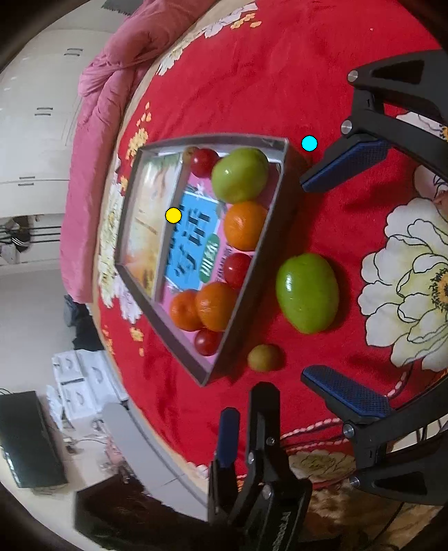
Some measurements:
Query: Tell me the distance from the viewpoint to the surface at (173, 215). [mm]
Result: 245
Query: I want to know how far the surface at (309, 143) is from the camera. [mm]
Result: 131
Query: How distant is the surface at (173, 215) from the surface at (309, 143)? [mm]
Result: 179
